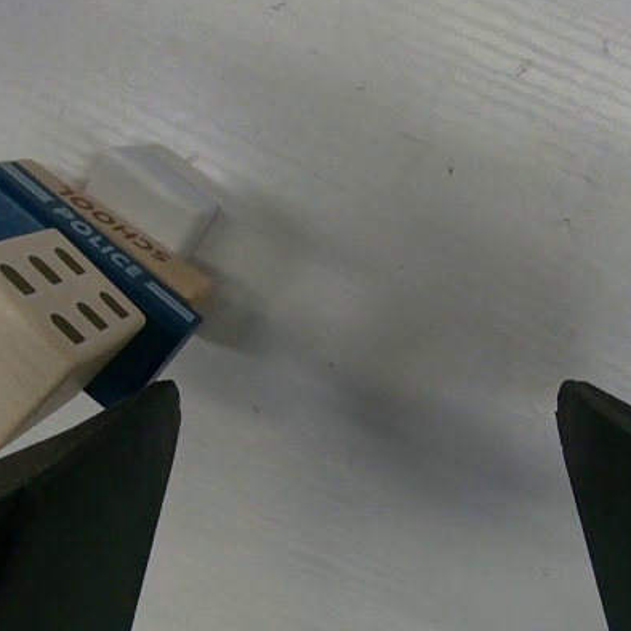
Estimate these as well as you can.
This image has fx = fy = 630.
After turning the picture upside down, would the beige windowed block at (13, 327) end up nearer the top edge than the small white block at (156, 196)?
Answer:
yes
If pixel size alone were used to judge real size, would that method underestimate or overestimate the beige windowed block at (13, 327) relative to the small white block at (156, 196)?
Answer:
overestimate
